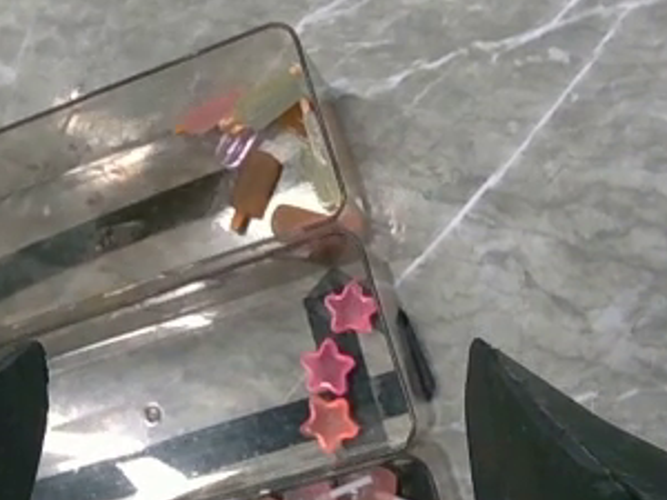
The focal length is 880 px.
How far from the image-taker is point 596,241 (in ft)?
1.127

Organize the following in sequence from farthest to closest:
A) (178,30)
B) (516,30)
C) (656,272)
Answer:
(178,30) → (516,30) → (656,272)

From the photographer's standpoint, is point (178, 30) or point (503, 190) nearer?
point (503, 190)

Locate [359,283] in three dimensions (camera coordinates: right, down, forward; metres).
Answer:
(0.010, 0.014, 0.358)

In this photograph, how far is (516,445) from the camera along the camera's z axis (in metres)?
0.116

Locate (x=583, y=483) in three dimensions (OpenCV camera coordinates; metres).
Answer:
(0.025, 0.024, 0.090)

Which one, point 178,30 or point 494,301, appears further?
point 178,30

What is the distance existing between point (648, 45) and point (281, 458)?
0.219 meters

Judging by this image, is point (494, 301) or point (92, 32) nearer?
point (494, 301)

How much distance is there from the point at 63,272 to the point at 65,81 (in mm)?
89

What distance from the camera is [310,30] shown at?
0.379 m

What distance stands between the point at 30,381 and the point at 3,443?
15 millimetres

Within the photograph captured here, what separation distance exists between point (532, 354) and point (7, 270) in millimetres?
233

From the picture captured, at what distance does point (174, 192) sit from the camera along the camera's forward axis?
0.381m

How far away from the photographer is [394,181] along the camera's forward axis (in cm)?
36.3

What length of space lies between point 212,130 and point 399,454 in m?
0.158

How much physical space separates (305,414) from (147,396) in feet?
0.230

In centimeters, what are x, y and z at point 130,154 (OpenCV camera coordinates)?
(-9.1, -4.3, 38.7)

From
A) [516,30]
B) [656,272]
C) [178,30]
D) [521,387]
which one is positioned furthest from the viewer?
[178,30]

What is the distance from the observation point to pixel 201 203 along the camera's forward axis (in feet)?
1.238

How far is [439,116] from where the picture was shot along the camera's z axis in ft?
1.189

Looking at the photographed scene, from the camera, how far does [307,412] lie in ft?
1.168

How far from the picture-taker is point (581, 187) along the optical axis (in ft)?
1.140
